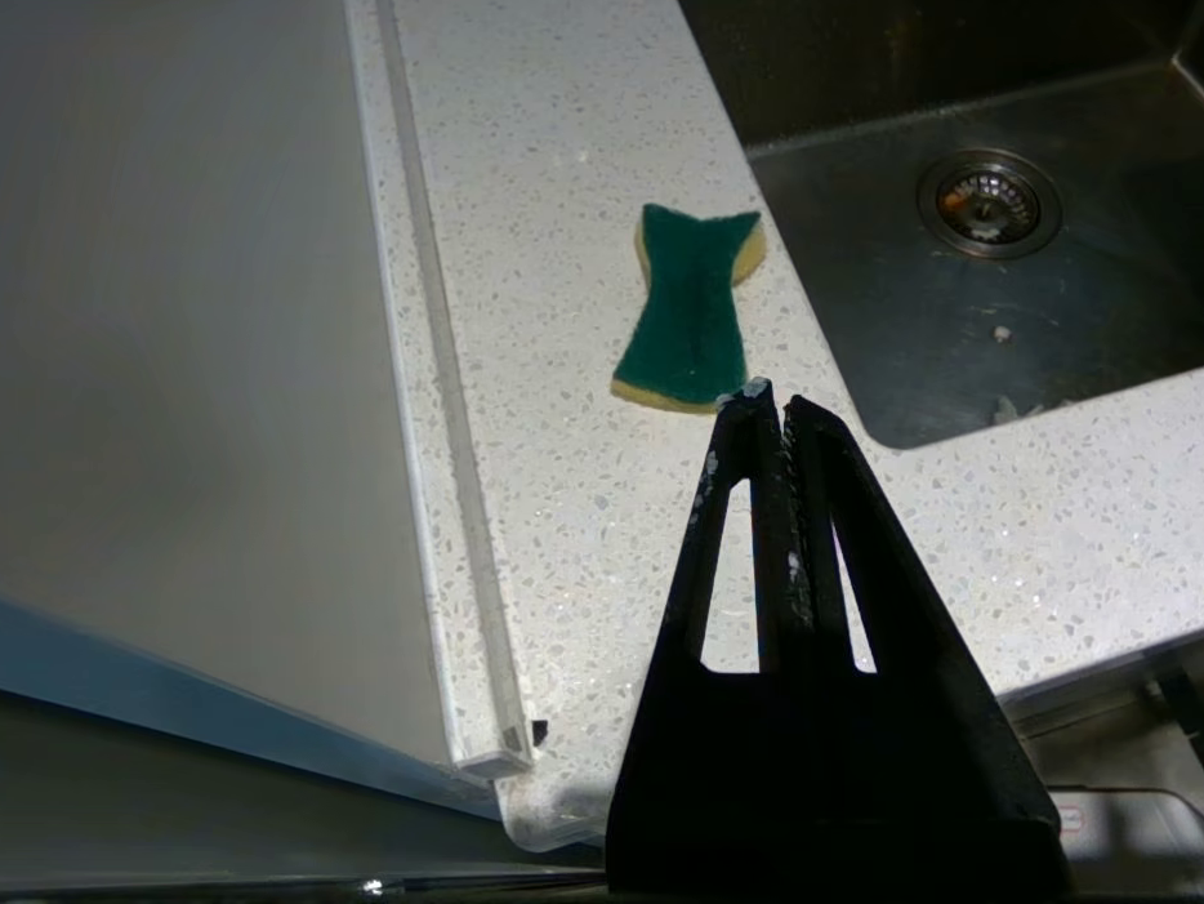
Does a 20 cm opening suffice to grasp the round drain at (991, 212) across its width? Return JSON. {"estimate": true}
